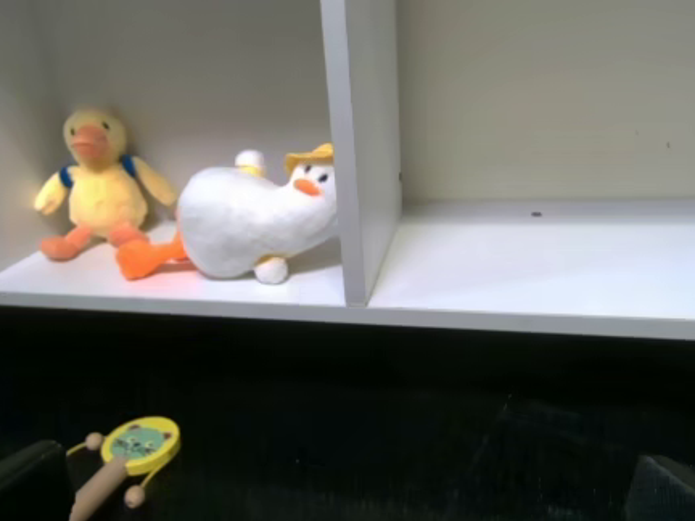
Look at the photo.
If this photo were rotated a quarter turn counterclockwise, would the white goose plush end up above or below the rattle? -> Above.
If this image loads line by line from the top down, which of the rattle or the yellow duck appears on screen first? -> The yellow duck.
Viewed from the camera, which direction does the white goose plush move if it trades places with the wooden handle: right or left? -> Left.
